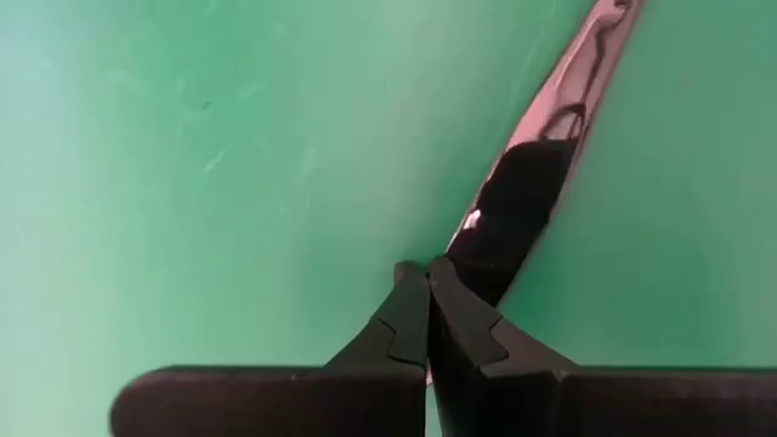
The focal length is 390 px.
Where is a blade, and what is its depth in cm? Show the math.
Location: (511, 210)
Edge pixels: (518, 123), (576, 157)
Apparent size = √((576 − 518)² + (157 − 123)²) = 67 px
Real size ≈ 1.5 cm
Depth = focal length × real size / apparent size = 390 × 1.5 / 67 = 8.7 cm
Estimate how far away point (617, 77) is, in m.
0.087
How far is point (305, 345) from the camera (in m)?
0.108
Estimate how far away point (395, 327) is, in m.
0.071
